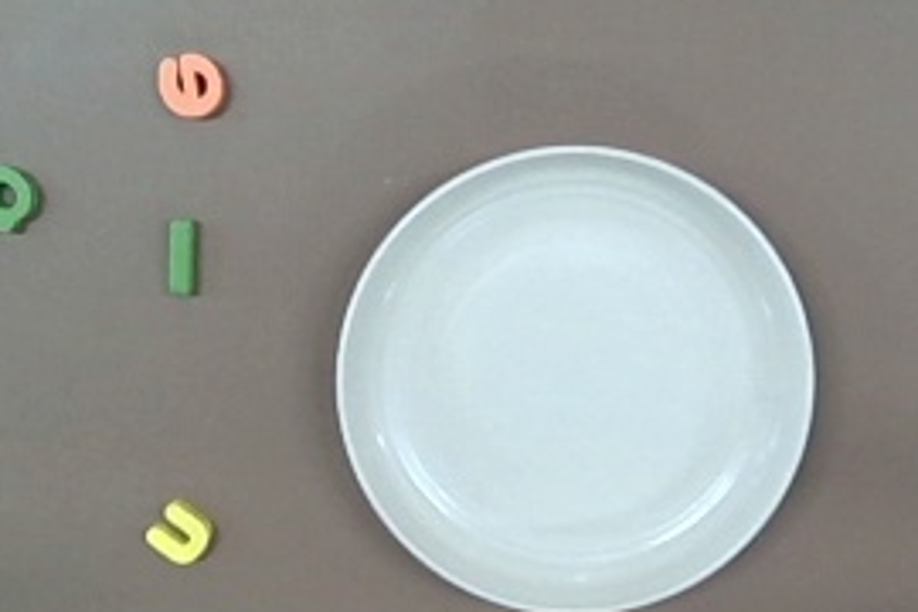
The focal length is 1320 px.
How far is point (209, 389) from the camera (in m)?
0.573
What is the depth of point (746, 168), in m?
0.551
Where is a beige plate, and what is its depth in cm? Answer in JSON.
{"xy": [576, 382], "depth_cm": 56.9}
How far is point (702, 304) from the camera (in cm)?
55.9
